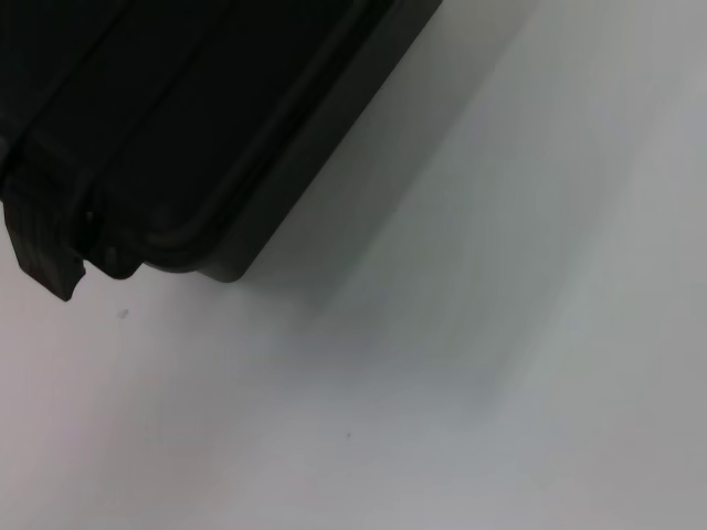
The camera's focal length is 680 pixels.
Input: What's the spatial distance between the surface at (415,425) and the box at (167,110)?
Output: 7 inches
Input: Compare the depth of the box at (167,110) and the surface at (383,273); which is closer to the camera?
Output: the box at (167,110)
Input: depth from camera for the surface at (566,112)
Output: 13 inches
